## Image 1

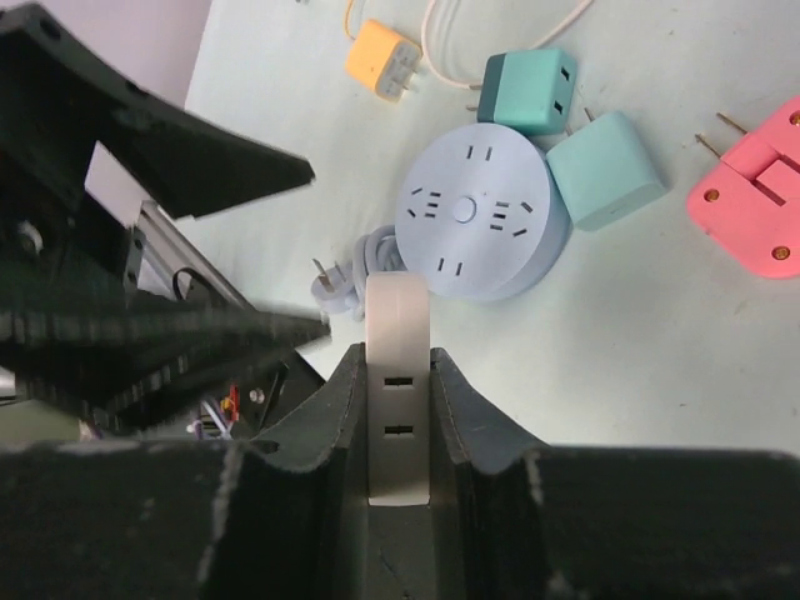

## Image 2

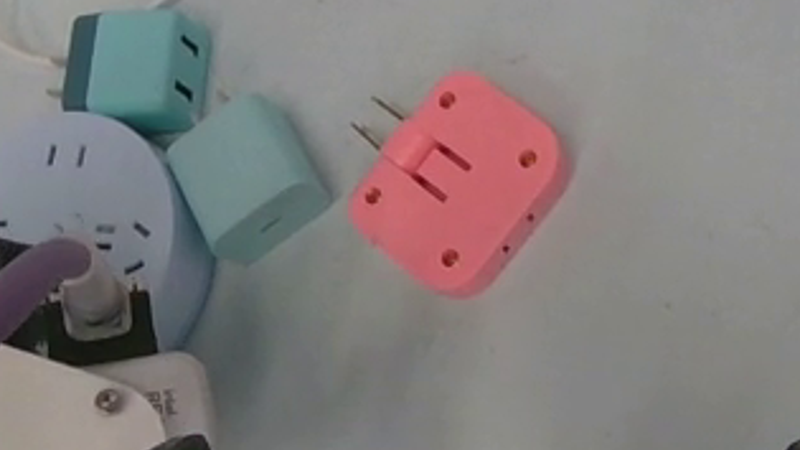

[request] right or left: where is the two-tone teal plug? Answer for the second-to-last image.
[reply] right
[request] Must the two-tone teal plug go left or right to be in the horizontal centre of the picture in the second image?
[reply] right
